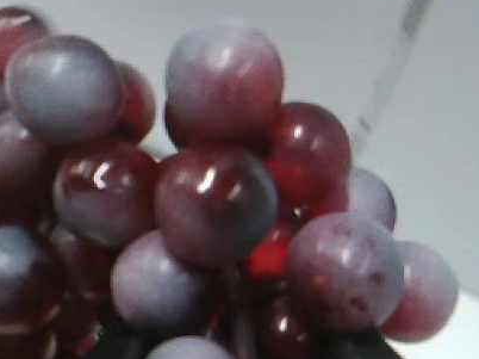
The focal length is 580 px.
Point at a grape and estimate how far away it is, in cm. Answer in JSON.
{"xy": [344, 279], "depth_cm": 9.4}
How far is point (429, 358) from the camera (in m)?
0.406
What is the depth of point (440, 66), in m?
0.350
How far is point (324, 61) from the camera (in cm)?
38.7
